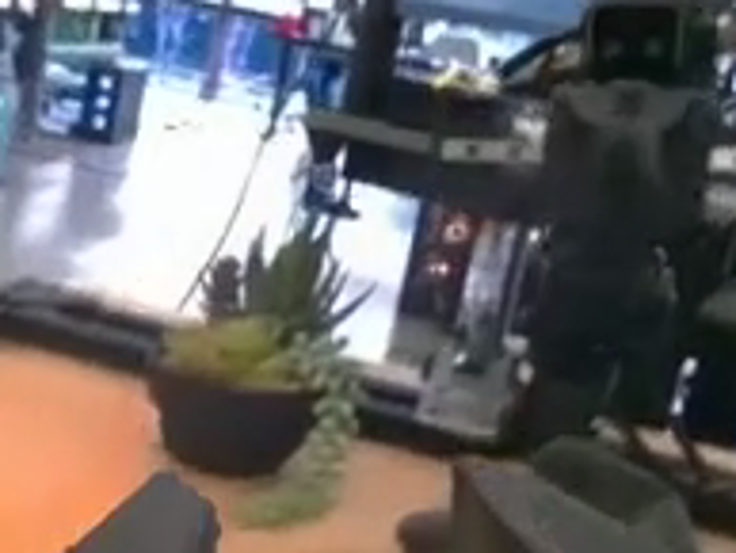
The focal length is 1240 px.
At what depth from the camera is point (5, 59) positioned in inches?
212.37

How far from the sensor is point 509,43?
138.9 centimetres

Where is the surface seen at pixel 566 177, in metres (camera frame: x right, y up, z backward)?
(0.089, 0.046, -0.589)

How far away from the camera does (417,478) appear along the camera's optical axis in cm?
72.7

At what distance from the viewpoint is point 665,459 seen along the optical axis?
2.629ft

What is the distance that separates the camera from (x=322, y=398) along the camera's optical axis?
2.167 ft

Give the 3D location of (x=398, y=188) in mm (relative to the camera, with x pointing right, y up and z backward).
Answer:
(26, 89, -1270)

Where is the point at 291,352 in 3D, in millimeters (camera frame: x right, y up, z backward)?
(-42, -40, -658)

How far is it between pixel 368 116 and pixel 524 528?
120.1 cm

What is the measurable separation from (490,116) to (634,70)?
0.587 metres

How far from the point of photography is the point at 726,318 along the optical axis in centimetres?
110.4

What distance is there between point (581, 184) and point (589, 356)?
215 mm

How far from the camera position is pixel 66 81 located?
18.490ft

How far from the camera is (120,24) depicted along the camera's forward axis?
18.479 ft

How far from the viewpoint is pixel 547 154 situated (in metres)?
0.606
